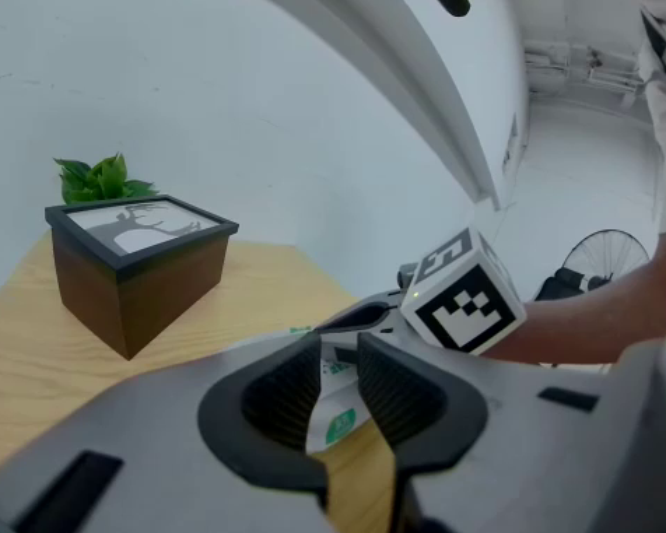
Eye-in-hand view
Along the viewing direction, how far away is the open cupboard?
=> This photo doesn't show any open cupboard.
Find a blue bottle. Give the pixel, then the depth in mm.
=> I can't answer that: there isn't a blue bottle in the photo.
